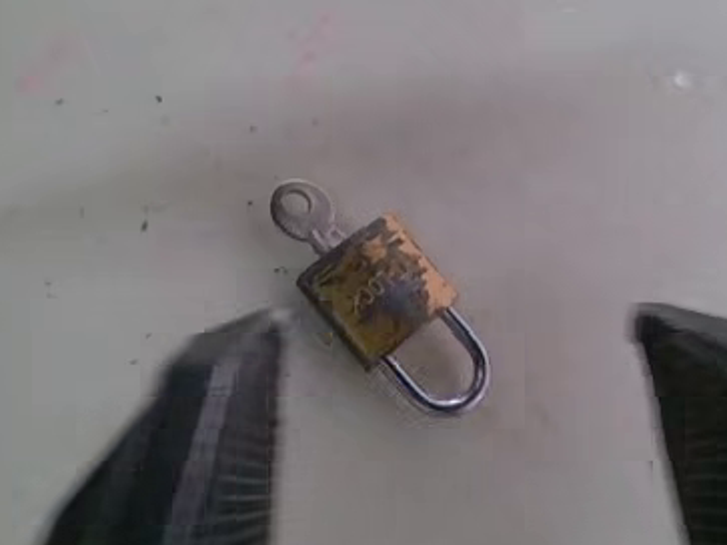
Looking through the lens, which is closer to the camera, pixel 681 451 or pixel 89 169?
pixel 681 451

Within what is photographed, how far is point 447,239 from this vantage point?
0.545ft

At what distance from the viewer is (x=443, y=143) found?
0.578ft

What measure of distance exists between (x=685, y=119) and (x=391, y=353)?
10.1 centimetres

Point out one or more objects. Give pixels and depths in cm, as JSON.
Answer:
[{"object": "padlock", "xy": [381, 291], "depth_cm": 14.8}]

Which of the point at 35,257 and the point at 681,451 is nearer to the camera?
the point at 681,451

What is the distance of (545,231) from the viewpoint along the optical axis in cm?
17.2

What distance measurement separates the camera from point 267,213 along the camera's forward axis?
159 millimetres

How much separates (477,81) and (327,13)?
38 mm

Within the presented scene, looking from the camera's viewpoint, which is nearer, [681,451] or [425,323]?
[681,451]

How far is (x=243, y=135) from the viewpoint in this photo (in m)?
0.165

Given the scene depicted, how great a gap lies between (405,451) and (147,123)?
0.083 metres

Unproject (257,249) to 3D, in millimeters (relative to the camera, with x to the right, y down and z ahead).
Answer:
(-20, -4, 156)

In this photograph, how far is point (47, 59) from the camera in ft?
0.527

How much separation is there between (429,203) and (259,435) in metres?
0.097

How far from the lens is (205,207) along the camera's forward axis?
6.18 inches

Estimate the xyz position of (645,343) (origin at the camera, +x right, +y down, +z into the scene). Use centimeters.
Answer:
(3.4, 0.9, 9.4)

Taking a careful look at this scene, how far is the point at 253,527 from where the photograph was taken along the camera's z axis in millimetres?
77
